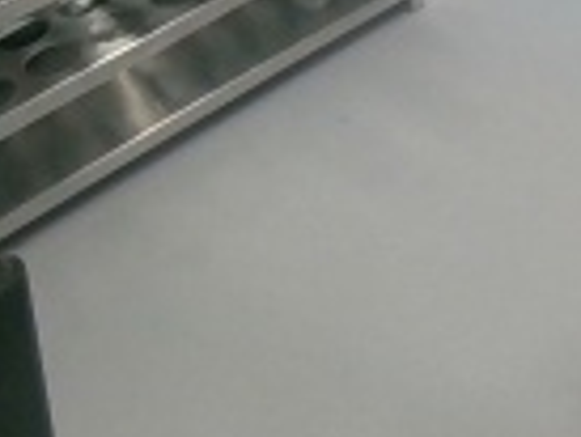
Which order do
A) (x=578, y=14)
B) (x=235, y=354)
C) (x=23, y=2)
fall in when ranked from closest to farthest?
(x=235, y=354) < (x=23, y=2) < (x=578, y=14)

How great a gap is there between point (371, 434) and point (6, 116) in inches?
5.77

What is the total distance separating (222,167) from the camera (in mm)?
313

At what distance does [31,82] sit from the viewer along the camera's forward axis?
0.295 metres

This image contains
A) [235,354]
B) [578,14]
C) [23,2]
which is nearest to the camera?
[235,354]

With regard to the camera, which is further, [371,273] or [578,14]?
[578,14]

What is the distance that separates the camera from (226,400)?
0.241 m

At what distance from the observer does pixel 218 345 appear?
0.839 feet

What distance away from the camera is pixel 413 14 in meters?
0.355

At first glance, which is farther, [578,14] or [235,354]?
[578,14]

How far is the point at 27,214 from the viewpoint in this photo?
0.999ft

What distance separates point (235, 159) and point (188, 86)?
30 mm

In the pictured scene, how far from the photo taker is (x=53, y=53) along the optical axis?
30.4 centimetres

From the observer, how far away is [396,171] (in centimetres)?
29.1

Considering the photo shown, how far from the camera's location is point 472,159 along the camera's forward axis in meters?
0.286

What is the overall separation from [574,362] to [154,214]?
5.72 inches

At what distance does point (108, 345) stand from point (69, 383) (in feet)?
0.049

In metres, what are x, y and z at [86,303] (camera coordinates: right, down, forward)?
(-0.059, 0.026, 0.281)

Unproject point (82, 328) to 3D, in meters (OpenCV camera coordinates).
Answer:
(-0.059, 0.032, 0.274)

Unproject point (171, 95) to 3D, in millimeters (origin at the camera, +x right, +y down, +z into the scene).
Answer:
(-38, -40, 320)

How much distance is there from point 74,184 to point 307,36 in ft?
0.315

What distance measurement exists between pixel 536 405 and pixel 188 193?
14.0 cm
